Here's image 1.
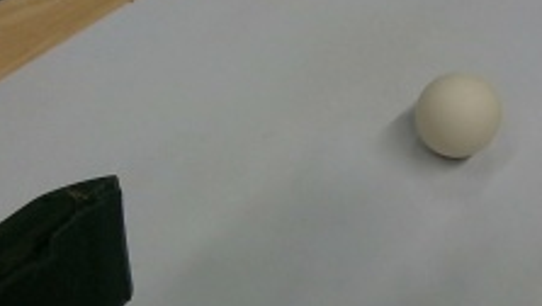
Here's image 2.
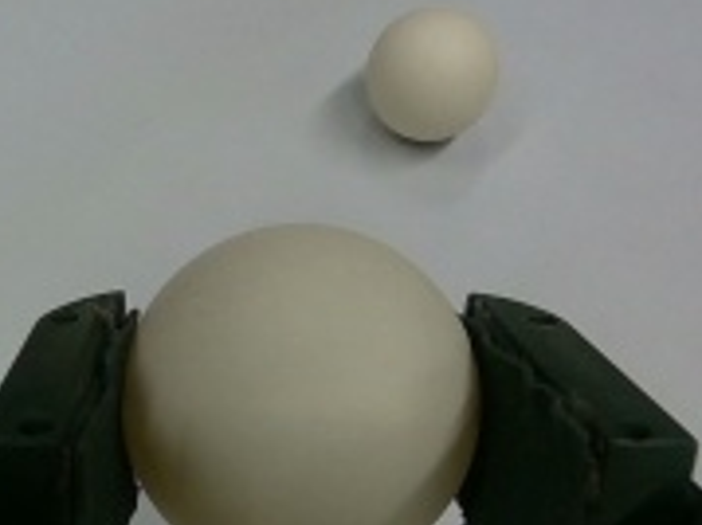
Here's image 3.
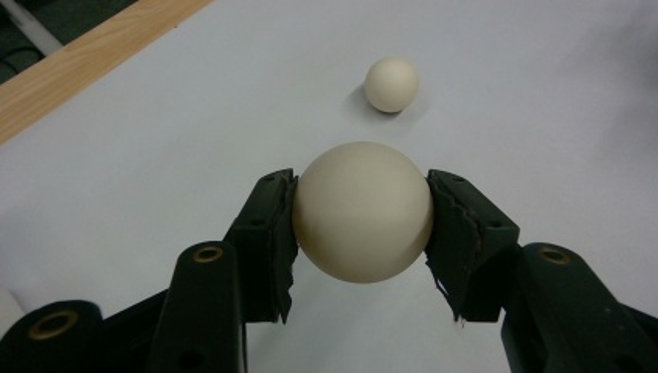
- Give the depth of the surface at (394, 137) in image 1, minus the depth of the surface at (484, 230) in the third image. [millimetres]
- 196 mm.
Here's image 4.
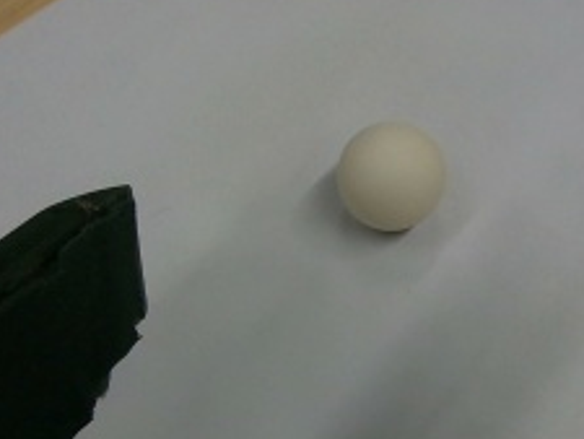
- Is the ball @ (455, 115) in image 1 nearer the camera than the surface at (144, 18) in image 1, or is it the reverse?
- The ball @ (455, 115) in image 1.
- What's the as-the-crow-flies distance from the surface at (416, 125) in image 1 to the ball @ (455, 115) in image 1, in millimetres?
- Around 22 mm.
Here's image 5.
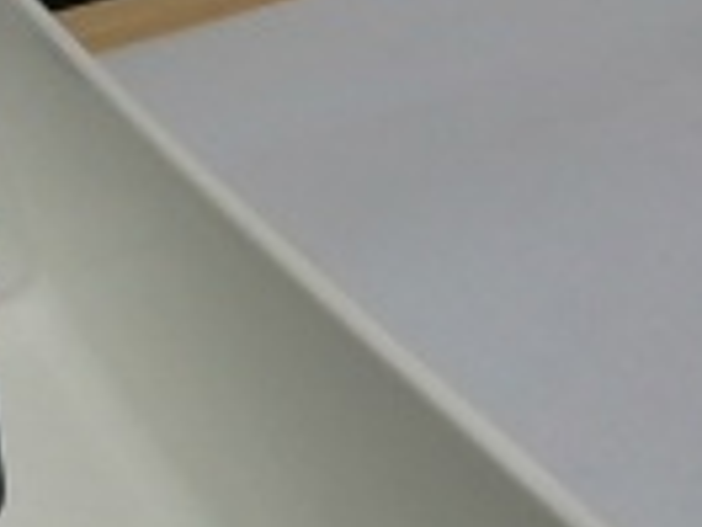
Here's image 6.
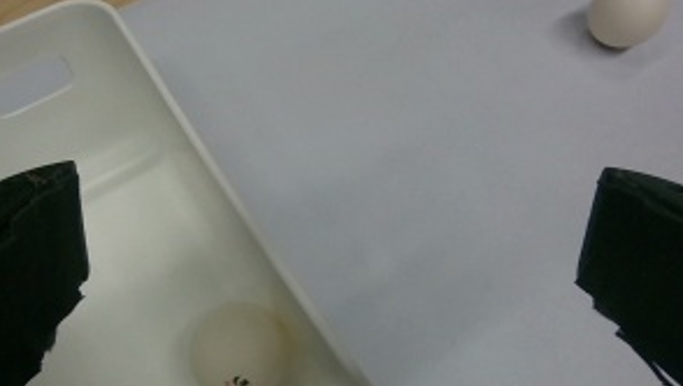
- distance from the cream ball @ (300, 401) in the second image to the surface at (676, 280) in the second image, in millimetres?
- Around 214 mm.
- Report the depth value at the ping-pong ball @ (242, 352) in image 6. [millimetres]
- Around 224 mm.
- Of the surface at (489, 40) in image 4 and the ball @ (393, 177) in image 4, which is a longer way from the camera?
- The surface at (489, 40) in image 4.
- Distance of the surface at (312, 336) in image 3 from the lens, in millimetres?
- Around 195 mm.
